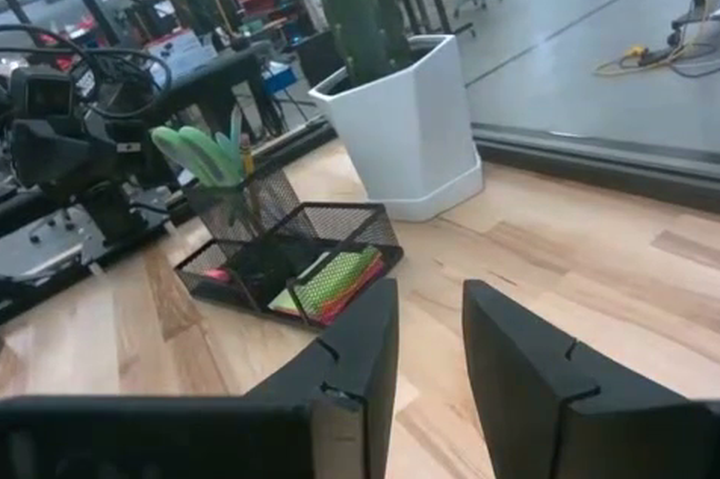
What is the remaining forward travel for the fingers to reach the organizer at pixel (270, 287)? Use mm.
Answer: 288 millimetres
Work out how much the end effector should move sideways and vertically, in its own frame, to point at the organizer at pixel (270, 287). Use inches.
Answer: Left 4.4 inches, then down 6.3 inches
